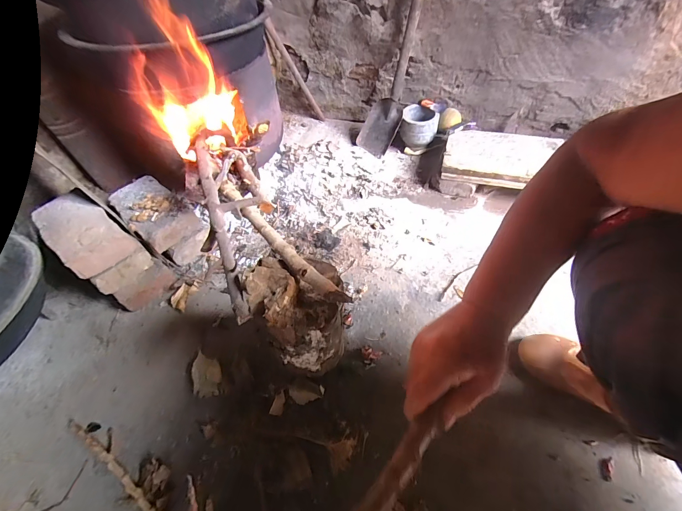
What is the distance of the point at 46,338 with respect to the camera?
669 mm

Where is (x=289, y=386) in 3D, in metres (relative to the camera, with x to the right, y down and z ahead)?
(-0.089, 0.229, 0.561)

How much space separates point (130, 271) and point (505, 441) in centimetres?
74.6

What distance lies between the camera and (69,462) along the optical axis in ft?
1.722

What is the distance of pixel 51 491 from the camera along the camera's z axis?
50.2 centimetres

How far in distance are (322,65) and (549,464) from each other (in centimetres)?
107.0

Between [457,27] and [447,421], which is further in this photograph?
[457,27]

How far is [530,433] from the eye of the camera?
1.660 ft

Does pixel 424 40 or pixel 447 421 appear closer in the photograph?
pixel 447 421

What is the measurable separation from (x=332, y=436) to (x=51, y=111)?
970mm

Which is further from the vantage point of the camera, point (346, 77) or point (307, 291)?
point (346, 77)

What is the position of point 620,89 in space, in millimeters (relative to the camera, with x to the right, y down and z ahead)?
(669, -399, 768)

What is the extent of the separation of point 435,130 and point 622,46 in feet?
1.382

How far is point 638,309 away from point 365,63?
91.2 centimetres

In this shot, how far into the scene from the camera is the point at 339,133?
1.060 meters

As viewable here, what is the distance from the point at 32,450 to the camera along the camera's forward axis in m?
0.541

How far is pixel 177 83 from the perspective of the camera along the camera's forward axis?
52.9cm

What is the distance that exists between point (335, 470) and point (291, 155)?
84.1 cm

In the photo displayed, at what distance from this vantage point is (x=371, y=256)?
74.0 cm

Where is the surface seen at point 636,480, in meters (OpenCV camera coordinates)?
(0.423, 0.322, 0.459)

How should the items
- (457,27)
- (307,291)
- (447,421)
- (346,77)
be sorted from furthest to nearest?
(346,77)
(457,27)
(307,291)
(447,421)

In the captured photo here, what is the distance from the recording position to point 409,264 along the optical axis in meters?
0.722

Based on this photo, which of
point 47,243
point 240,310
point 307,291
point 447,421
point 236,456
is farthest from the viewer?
point 47,243
